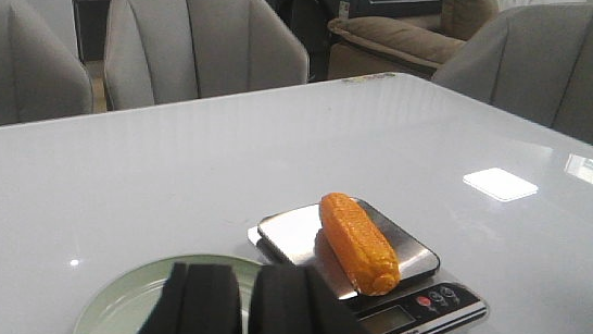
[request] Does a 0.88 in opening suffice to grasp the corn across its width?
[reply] No
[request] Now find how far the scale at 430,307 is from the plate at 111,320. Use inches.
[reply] 10.8 in
